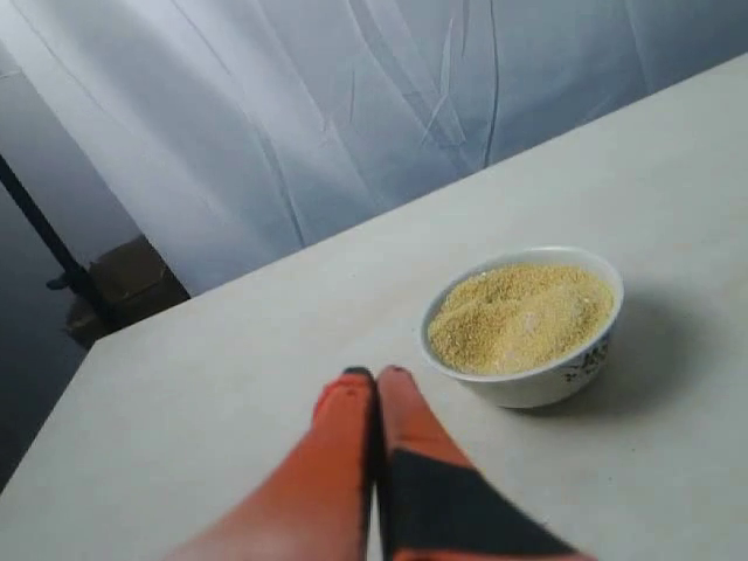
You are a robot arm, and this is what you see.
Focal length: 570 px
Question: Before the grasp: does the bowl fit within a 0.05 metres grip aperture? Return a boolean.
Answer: False

